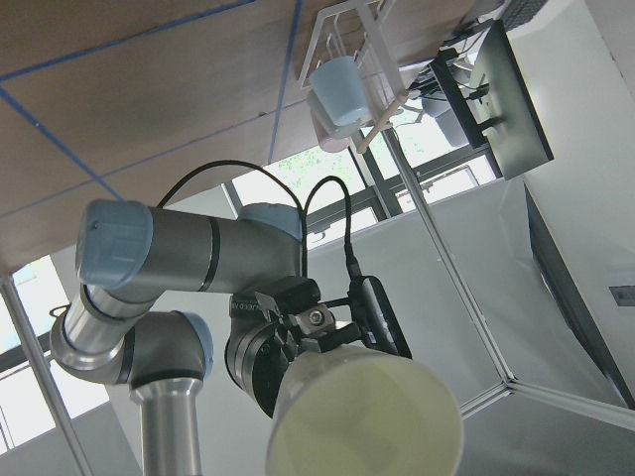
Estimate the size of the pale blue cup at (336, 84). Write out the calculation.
Real size ≈ 9.8 cm
Endpoints: (328, 62), (352, 123)
Size in the image = √((352 - 328)² + (123 - 62)²) = 66 px
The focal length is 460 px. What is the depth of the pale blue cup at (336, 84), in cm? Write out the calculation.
Depth = focal length × real size / size in the image = 460 × 9.8 / 66 = 68.3 cm
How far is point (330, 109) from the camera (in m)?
0.711
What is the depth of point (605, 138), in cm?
221.0
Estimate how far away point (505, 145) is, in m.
1.211
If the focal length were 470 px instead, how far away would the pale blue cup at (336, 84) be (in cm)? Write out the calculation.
Depth = focal length × real size / size in the image = 470 × 9.8 / 66 = 69.8 cm
